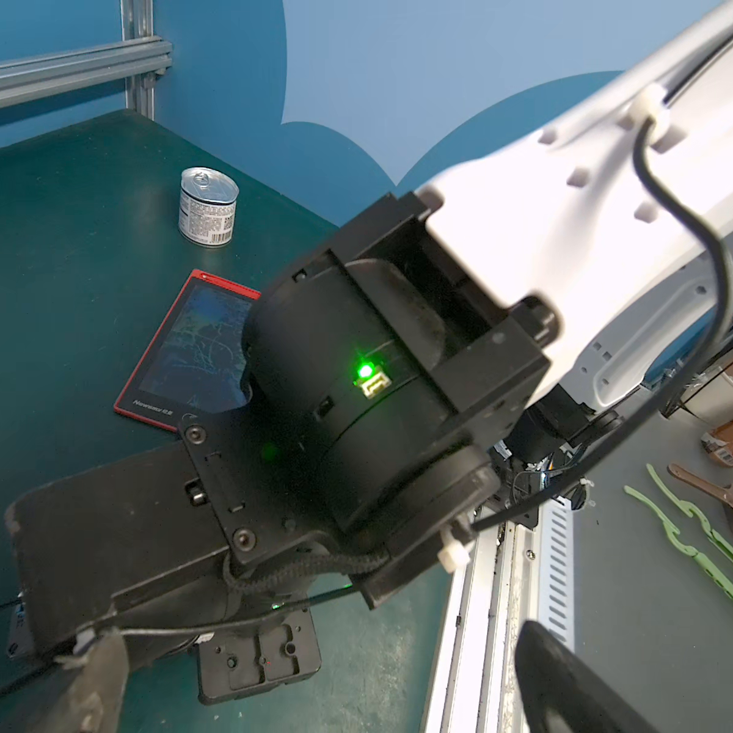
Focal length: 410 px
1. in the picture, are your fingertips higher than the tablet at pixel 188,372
no
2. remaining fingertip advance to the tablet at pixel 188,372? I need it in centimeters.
roughly 32 cm
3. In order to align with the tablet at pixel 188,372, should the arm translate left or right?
left
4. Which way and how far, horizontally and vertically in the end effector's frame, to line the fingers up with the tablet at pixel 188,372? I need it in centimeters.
left by 14 cm, down by 8 cm
